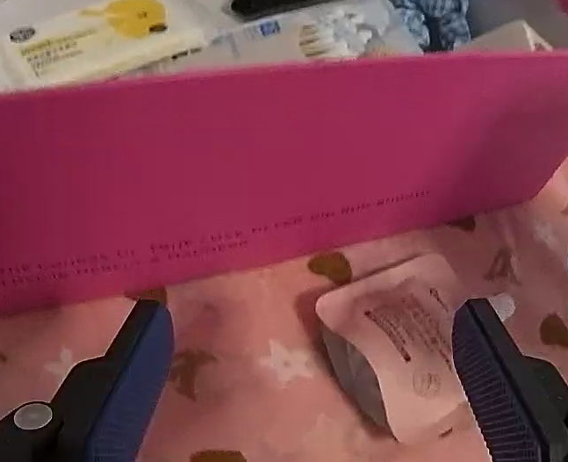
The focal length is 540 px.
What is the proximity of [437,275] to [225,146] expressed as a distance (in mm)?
125

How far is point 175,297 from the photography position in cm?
21.3

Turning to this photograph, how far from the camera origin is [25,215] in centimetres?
15.2

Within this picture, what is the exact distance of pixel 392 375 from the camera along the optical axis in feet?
0.604

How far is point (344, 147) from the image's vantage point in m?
0.179

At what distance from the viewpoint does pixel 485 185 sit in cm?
24.4

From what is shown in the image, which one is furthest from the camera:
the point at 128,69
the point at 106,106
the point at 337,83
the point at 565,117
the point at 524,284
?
the point at 128,69

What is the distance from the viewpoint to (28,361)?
182 mm

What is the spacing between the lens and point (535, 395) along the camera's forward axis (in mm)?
81

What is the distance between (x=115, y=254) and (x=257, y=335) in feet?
0.207

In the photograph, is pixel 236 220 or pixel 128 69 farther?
pixel 128 69

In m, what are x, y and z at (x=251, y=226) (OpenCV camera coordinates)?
(-0.012, -0.002, 0.198)

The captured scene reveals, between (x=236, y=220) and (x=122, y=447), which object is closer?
(x=122, y=447)

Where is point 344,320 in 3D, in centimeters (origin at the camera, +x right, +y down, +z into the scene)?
(2.3, 3.4, 20.4)

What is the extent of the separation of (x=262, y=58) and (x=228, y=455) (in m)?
0.185

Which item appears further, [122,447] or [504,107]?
[504,107]

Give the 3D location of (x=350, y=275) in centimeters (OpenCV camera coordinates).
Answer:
(2.9, 1.9, 23.4)

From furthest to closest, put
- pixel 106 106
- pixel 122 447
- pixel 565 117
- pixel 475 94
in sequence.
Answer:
pixel 565 117, pixel 475 94, pixel 106 106, pixel 122 447

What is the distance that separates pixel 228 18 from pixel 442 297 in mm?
222

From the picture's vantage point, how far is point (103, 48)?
26.4 centimetres

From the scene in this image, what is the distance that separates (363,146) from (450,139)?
40 millimetres

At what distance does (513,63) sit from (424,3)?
0.439 feet

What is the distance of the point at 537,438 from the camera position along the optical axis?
2.82 inches
